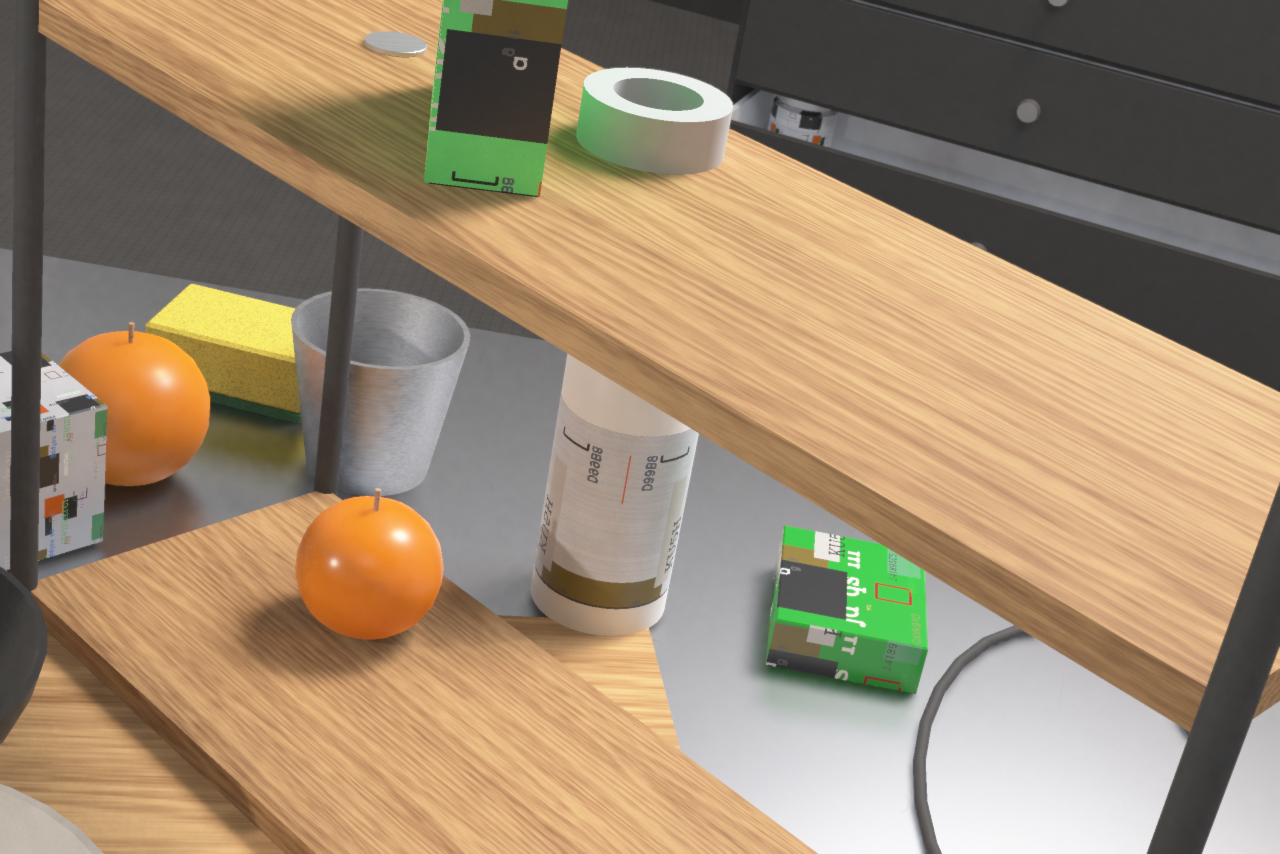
<question>20 inches: is the box at x=847, y=611 farther than that from the camera? Reply YES or NO.</question>
<answer>YES</answer>
<question>What's the range from the camera to the sponge at x=236, y=348? I need it in inches.</question>
<answer>About 40.8 inches.</answer>
<question>How far into the scene is the surface at x=1046, y=138, counting from the camera? I need it in inches.</question>
<answer>That's 92.7 inches.</answer>
<question>The sponge at x=236, y=348 from the box at x=847, y=611, distance? I need it in inches.</question>
<answer>Around 13.8 inches.</answer>
<question>Distance of the surface at x=1239, y=492 from the lens? I need it in inches.</question>
<answer>Approximately 21.0 inches.</answer>
<question>Work out whether the surface at x=628, y=22 or the cup at x=382, y=396 is the more distant one.</question>
<answer>That would be the surface at x=628, y=22.</answer>
<question>Could you tell me how far apart the surface at x=628, y=22 and the cup at x=382, y=396 really are? I need it in inches.</question>
<answer>Roughly 127.6 inches in a straight line.</answer>
